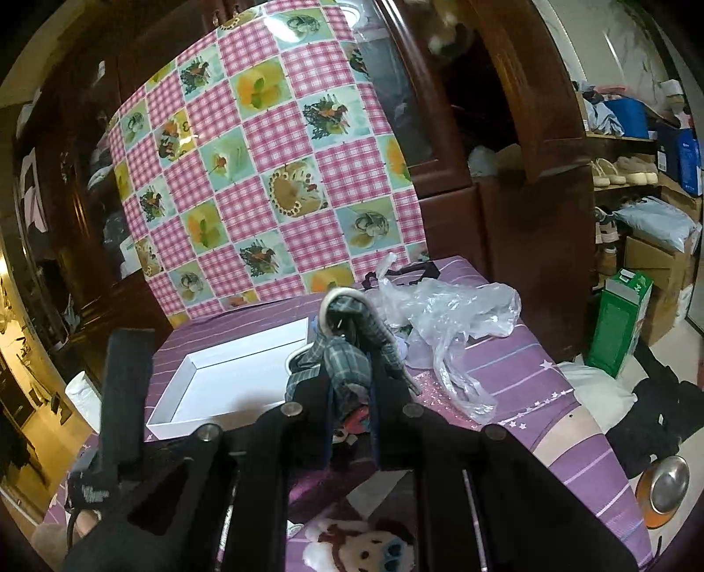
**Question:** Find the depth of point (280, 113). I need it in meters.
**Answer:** ~0.448 m

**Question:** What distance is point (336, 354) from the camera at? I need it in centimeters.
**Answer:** ~10.9 cm

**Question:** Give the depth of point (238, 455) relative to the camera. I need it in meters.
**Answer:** ~0.066 m

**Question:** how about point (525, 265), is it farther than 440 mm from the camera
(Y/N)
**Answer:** Y

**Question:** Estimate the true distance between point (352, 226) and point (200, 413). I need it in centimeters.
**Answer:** ~46.1 cm

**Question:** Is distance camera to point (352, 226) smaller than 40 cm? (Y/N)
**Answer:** N

